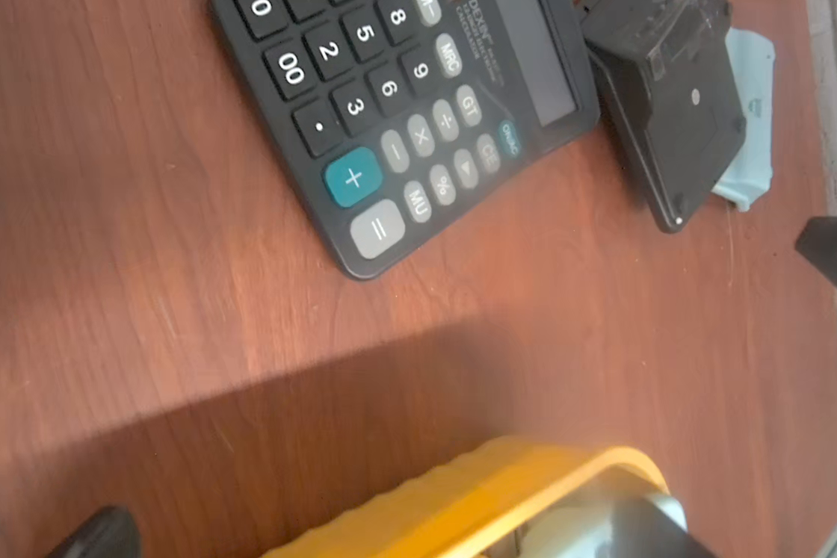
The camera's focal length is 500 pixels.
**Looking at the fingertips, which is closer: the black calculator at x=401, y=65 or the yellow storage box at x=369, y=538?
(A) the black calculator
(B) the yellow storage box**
(B) the yellow storage box

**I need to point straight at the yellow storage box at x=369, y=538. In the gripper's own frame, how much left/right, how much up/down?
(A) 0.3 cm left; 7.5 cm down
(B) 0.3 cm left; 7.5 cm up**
(A) 0.3 cm left; 7.5 cm down

